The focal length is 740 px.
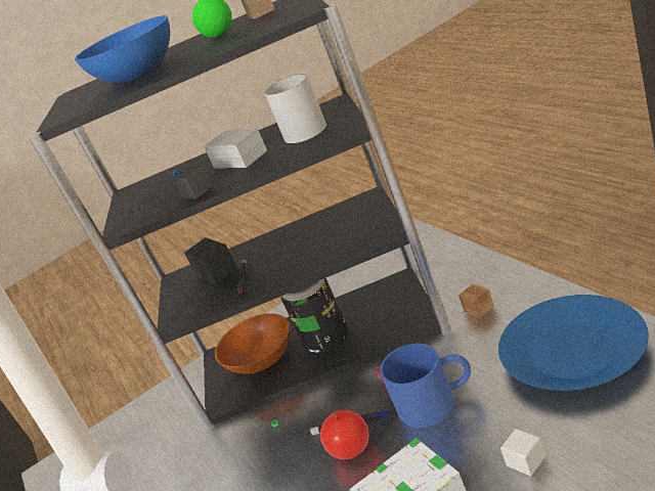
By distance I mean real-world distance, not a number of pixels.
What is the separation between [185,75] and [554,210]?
7.087 feet

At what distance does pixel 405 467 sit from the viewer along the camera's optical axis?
0.95 metres

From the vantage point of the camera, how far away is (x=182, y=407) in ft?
4.23

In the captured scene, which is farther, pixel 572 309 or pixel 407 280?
pixel 407 280

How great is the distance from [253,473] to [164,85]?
22.53 inches

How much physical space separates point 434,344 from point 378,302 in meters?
0.16

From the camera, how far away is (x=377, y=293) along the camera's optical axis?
1350 mm

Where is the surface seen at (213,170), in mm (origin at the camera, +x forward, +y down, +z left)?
(1135, -116, 176)

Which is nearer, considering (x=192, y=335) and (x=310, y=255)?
(x=310, y=255)

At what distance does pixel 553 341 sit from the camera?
3.607 ft

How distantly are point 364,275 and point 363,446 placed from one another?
18.40 inches

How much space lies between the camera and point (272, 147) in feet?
3.69

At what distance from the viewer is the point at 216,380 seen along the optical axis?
1299 millimetres

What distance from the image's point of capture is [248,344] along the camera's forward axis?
1.34 meters

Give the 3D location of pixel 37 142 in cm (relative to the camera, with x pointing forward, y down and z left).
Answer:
(95.8, -13.5, 38.2)

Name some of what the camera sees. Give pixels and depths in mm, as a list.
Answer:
- jar [316, 316]: 1215 mm
- block [523, 452]: 908 mm
- plate [573, 342]: 1083 mm

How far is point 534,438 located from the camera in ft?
3.02
